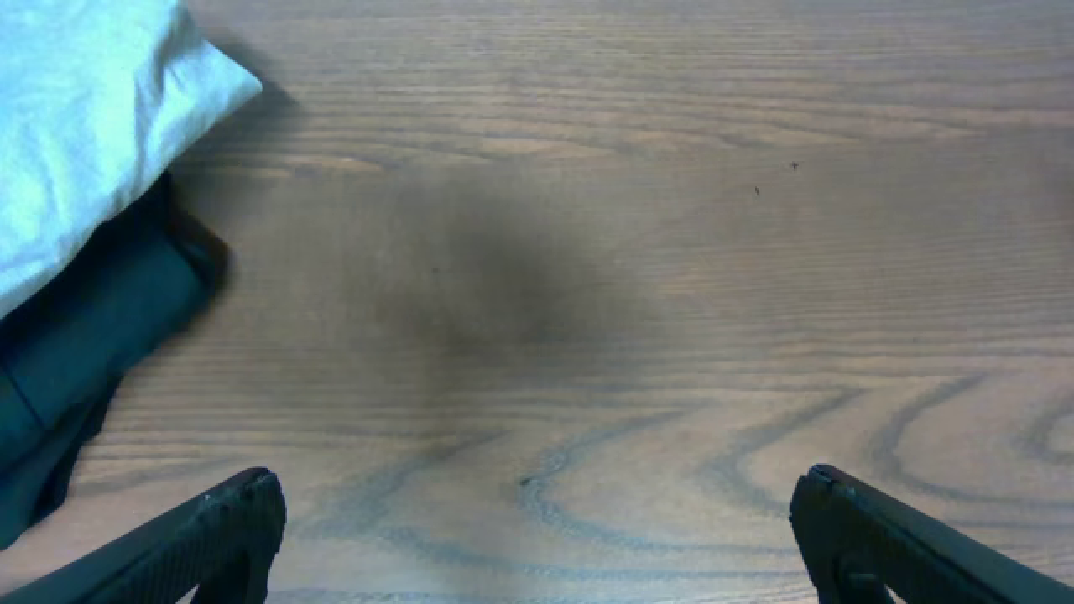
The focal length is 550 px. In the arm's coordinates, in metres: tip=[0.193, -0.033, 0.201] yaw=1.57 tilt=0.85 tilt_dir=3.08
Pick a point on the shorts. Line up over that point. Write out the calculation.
Shorts: pixel (76, 124)
Where the gripper would land: (510, 518)
Offset right in the image ~ -0.189 m
Offset up in the image ~ 0.149 m
Image right, in the arm's axes = (cos(yaw), sin(yaw)) = (cos(1.57), sin(1.57)) = (0.001, 1.000)
Image up, in the arm's axes = (-sin(yaw), cos(yaw)) = (-1.000, 0.001)
Move = offset right * image right + offset up * image up = -0.189 * (0.001, 1.000) + 0.149 * (-1.000, 0.001) = (-0.149, -0.189) m
Target = tip + move = (0.193, -0.033) + (-0.149, -0.189) = (0.044, -0.222) m
Distance to move = sqrt((-0.149)**2 + (-0.189)**2) = 0.241 m
Lined up to begin with (within 0.02 m)? 0.241 >= 0.02, so no
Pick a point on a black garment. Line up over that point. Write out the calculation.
Black garment: pixel (84, 351)
Where the gripper would land: (510, 518)
Offset right in the image ~ -0.202 m
Offset up in the image ~ 0.069 m
Image right, in the arm's axes = (cos(yaw), sin(yaw)) = (cos(1.57), sin(1.57)) = (0.001, 1.000)
Image up, in the arm's axes = (-sin(yaw), cos(yaw)) = (-1.000, 0.001)
Move = offset right * image right + offset up * image up = -0.202 * (0.001, 1.000) + 0.069 * (-1.000, 0.001) = (-0.069, -0.202) m
Target = tip + move = (0.193, -0.033) + (-0.069, -0.202) = (0.124, -0.235) m
Distance to move = sqrt((-0.069)**2 + (-0.202)**2) = 0.213 m
Lined up to begin with (within 0.02 m)? 0.213 >= 0.02, so no
